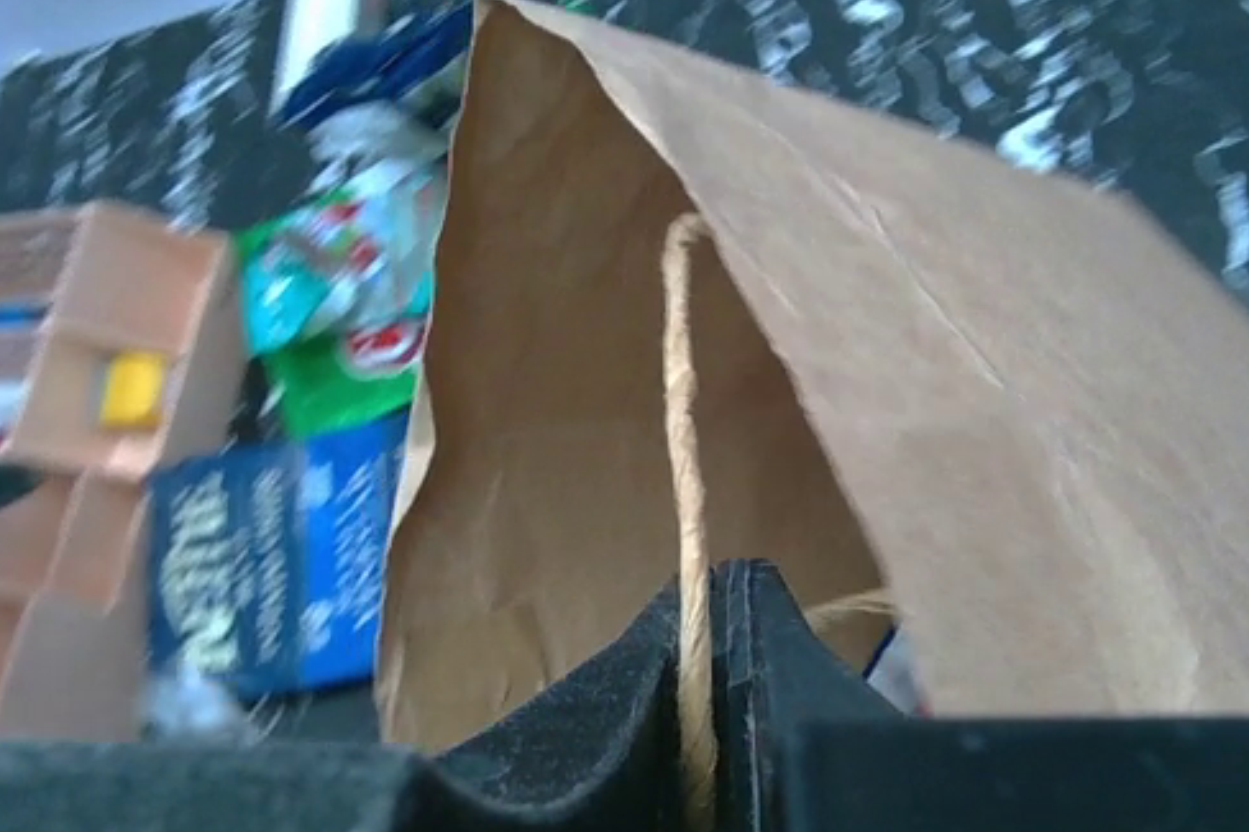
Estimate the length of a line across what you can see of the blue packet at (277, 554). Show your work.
True size ~ 14.2 cm
Edge pixels: (277, 444), (277, 692)
Size in pixels = 692 - 444 = 248 px
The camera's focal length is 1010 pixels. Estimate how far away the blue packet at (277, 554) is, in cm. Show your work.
Distance = focal length * true size / size in pixels = 1010 * 14.2 / 248 = 57.8 cm
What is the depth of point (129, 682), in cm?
58.3
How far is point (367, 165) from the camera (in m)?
0.678
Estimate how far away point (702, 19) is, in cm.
62.0
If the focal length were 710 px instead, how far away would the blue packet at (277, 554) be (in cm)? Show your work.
Distance = focal length * true size / size in pixels = 710 * 14.2 / 248 = 40.7 cm
